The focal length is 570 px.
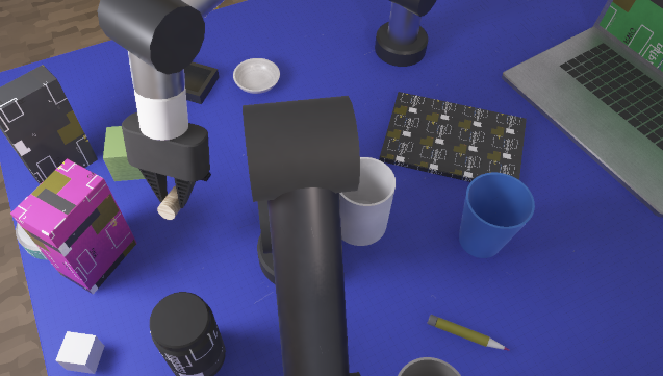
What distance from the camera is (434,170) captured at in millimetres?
888

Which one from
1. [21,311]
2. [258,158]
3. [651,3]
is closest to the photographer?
[258,158]

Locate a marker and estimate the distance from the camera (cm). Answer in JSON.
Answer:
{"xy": [463, 332], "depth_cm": 73.4}

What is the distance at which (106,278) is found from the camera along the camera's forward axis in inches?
30.44

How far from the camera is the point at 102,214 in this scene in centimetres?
70.4

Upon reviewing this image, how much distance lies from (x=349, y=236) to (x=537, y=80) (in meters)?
0.46

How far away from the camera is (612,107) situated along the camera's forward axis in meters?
0.97

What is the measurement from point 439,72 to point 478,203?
0.31 meters

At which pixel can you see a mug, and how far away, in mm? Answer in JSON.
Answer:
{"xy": [367, 218], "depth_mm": 757}

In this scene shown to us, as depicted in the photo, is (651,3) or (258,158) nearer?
(258,158)

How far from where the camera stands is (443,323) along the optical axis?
740mm

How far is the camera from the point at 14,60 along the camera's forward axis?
1868mm

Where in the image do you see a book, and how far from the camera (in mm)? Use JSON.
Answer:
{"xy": [453, 139], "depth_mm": 924}

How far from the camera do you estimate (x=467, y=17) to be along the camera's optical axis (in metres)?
1.11

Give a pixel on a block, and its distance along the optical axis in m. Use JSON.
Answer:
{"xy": [80, 352], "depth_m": 0.677}

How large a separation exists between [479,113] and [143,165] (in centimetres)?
55.8

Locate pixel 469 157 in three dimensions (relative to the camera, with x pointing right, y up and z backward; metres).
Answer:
(0.216, 0.047, -0.903)

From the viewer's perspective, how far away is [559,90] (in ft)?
3.25

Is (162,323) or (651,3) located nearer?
(162,323)

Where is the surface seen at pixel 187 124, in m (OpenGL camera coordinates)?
(-0.163, 0.072, -0.646)

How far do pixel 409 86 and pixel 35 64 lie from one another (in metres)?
0.66
